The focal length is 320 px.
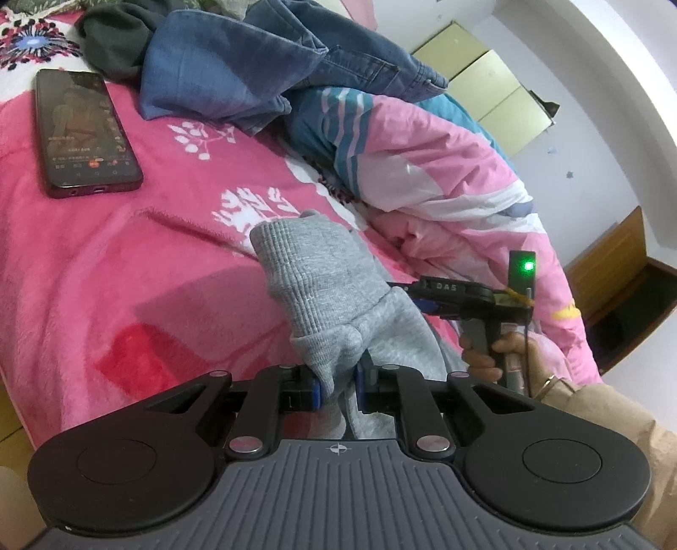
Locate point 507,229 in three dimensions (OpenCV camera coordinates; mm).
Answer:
(298, -85, 501)

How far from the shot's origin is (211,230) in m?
0.201

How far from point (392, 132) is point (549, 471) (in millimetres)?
451

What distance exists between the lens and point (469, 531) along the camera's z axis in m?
0.036

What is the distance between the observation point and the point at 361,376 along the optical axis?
0.357 ft

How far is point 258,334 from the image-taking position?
18.5 cm

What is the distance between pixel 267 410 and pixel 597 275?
9.159 feet

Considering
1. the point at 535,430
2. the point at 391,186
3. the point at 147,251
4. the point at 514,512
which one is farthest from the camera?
the point at 391,186

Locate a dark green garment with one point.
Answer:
(114, 42)

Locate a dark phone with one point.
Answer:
[85, 131]

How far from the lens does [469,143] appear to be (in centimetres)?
44.9

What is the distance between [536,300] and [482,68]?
6.390 ft

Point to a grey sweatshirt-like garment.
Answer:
[313, 271]

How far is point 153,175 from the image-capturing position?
191 millimetres

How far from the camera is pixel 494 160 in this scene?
1.542 ft

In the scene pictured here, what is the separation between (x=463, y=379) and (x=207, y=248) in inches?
6.70

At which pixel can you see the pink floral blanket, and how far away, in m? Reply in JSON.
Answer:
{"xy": [106, 275], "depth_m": 0.126}

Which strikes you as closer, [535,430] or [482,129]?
[535,430]

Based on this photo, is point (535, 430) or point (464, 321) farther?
point (464, 321)

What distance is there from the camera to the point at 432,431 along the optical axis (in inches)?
2.55

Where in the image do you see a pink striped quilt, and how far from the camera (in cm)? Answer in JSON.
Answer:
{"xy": [423, 161], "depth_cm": 45.9}

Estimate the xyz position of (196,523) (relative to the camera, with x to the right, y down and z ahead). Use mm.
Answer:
(-24, 41, 37)
